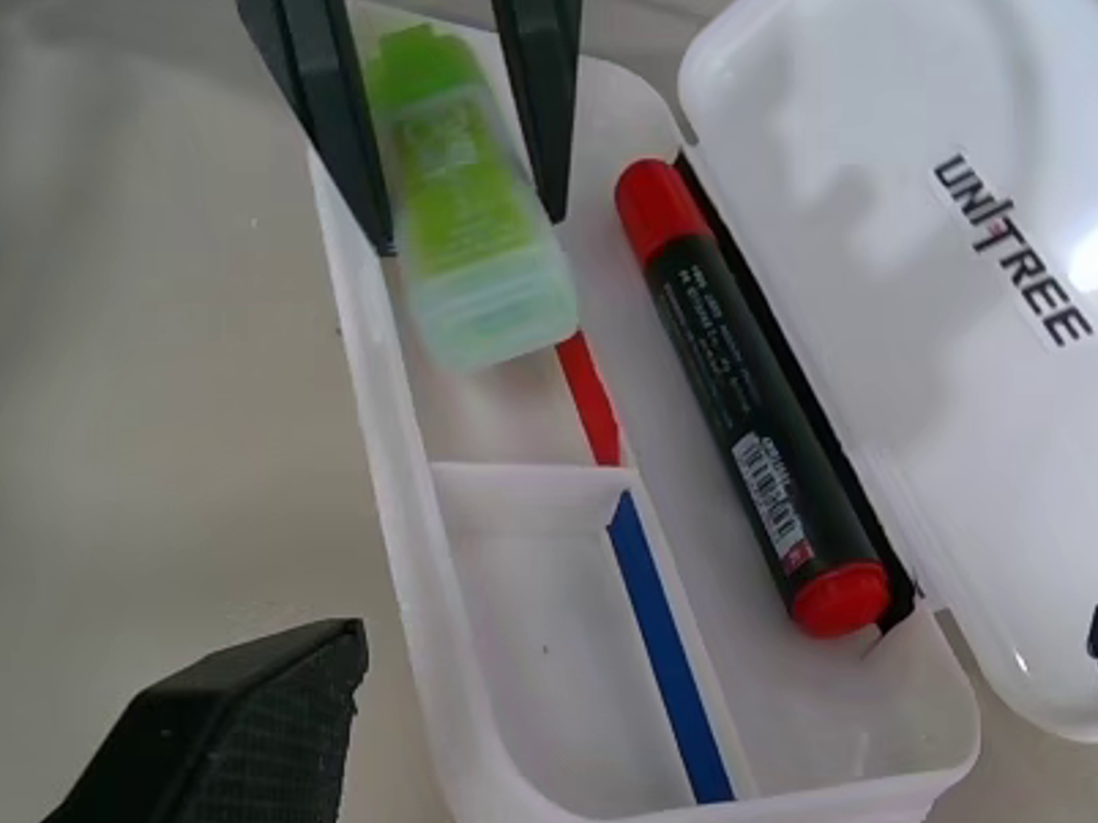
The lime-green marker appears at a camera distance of 18 cm.
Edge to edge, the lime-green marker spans 2 cm.
